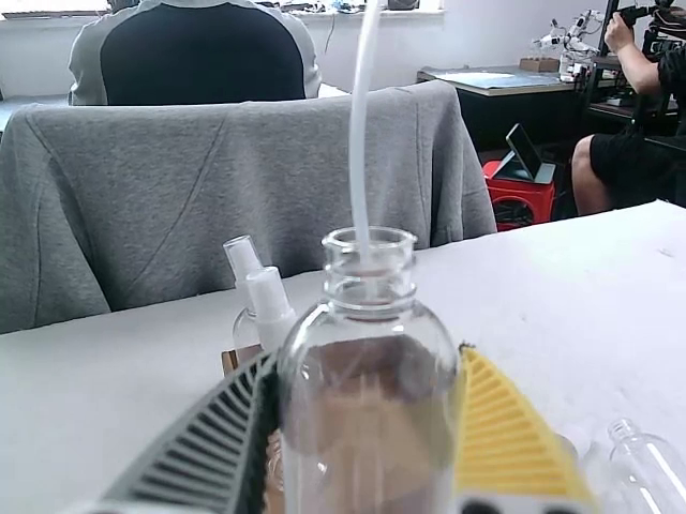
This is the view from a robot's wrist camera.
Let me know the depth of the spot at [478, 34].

246.0 cm.

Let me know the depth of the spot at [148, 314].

51.1 cm.

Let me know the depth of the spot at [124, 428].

36.6 cm.

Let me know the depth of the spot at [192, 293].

54.7 cm.

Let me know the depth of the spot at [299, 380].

10.9 cm.

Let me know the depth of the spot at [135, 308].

52.2 cm.

